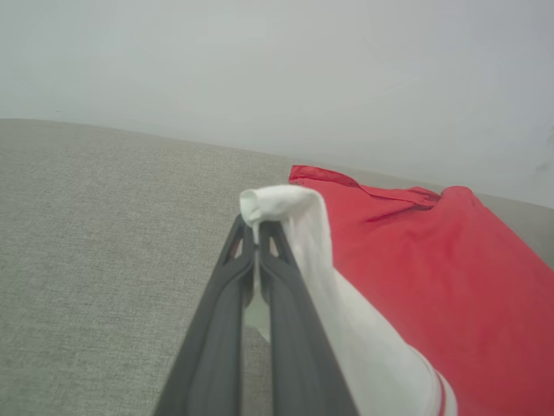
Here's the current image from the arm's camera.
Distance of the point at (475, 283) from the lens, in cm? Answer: 28.0 cm.
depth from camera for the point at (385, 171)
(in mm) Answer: 672 mm.
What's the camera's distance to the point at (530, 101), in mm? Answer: 584 mm.
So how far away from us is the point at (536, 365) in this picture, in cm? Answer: 22.3 cm.
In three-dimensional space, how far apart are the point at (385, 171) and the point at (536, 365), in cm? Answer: 50.0 cm.
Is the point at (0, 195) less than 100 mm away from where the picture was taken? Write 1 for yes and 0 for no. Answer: 0
